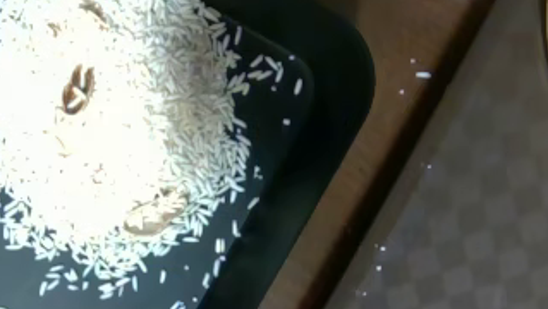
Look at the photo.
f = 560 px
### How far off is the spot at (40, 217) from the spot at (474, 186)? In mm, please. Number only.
181

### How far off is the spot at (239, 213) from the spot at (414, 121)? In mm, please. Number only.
82

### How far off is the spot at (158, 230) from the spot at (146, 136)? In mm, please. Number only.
39

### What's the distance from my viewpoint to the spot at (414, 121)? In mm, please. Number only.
245

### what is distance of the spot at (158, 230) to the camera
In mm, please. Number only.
223

